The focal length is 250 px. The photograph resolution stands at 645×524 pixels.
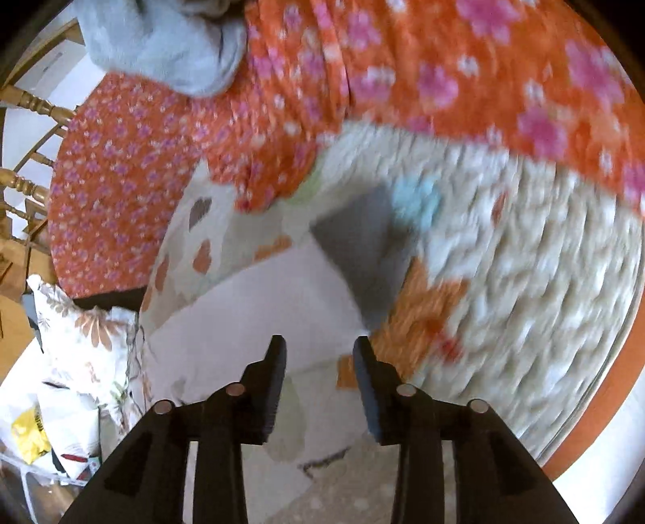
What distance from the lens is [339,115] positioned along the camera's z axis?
0.202 metres

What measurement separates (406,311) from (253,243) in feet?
0.668

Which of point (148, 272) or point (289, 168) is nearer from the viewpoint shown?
point (289, 168)

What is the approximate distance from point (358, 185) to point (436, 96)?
0.103 meters

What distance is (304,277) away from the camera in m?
0.221

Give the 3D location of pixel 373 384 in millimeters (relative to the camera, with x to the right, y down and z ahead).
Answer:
(20, 40, 84)

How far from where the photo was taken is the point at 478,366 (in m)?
0.110

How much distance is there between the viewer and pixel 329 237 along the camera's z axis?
212 mm

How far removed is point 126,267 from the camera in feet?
1.716

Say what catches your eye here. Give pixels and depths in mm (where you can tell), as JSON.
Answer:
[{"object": "wooden chair", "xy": [28, 182]}, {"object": "cardigan", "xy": [262, 306], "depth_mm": 250}, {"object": "grey garment", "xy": [169, 48]}]

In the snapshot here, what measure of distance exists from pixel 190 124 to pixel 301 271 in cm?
41.9

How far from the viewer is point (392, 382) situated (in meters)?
0.083

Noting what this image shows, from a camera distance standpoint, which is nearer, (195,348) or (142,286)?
(195,348)

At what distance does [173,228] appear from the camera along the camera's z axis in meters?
0.483

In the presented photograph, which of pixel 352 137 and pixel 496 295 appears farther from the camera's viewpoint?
pixel 352 137

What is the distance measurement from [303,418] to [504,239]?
195 millimetres

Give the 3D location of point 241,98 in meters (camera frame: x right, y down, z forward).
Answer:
(-0.114, -0.263, 0.282)

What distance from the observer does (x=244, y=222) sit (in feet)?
1.037
